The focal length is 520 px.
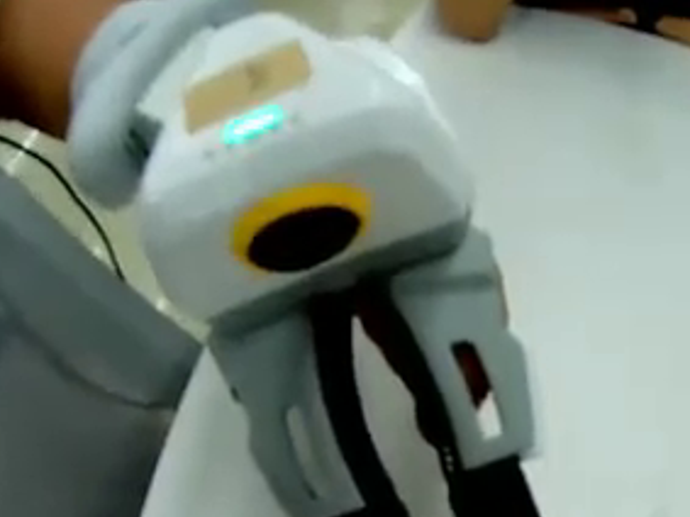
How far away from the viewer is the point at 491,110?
15.08 inches

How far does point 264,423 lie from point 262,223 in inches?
2.64

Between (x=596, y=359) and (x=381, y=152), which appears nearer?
(x=381, y=152)

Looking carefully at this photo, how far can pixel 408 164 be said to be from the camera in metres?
0.094

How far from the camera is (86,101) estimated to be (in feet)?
0.320

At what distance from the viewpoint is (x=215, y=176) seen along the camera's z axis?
8.7 centimetres

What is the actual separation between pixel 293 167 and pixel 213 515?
20.2 cm

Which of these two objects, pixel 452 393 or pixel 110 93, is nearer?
pixel 110 93

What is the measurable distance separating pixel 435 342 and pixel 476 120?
0.938ft

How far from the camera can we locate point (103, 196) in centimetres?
10.8

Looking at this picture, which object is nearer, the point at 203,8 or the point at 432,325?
the point at 203,8

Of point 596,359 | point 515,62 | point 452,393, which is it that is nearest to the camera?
point 452,393

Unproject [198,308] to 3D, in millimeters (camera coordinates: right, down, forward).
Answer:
(-35, 11, 121)

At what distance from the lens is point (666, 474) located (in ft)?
0.644

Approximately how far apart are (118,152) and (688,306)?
29.4 cm

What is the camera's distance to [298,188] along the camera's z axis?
0.090 metres

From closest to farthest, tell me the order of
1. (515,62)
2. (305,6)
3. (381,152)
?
(381,152), (515,62), (305,6)

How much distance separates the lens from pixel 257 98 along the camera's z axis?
0.090m

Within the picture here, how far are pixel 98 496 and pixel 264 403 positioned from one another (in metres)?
0.199

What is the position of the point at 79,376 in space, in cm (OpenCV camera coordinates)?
(-16.0, 5.8, 27.0)

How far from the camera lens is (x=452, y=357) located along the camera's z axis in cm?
12.9

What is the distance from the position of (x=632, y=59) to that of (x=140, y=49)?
48.6 centimetres

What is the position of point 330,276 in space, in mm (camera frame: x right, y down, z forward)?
(-4, 5, 133)
